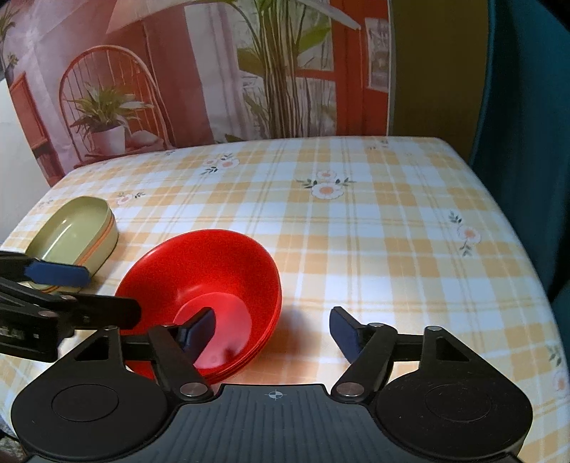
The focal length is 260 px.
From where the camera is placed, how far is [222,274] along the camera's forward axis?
188mm

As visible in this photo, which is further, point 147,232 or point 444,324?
point 147,232

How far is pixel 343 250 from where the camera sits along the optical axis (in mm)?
247

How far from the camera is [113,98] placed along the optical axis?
1.722 feet

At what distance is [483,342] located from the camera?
0.505 feet

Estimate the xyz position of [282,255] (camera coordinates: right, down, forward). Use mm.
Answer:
(10, 6, 254)

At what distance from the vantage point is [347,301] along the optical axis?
8.16 inches

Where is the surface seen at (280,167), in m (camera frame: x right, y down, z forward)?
(0.011, -0.120, 0.380)

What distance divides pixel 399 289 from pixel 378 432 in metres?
0.188

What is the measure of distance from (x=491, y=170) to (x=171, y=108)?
2.217 ft

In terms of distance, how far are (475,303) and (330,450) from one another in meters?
0.218

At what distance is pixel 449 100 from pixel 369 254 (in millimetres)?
482

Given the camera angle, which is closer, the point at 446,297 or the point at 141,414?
the point at 141,414

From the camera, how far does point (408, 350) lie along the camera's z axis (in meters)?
0.077

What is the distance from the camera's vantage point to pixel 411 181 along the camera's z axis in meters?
0.316

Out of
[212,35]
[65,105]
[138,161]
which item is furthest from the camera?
[65,105]

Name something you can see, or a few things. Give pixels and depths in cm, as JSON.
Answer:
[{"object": "chair", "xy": [138, 81], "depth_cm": 48.7}, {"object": "tablecloth", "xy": [374, 232], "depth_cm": 25.8}]

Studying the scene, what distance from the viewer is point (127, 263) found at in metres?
0.277
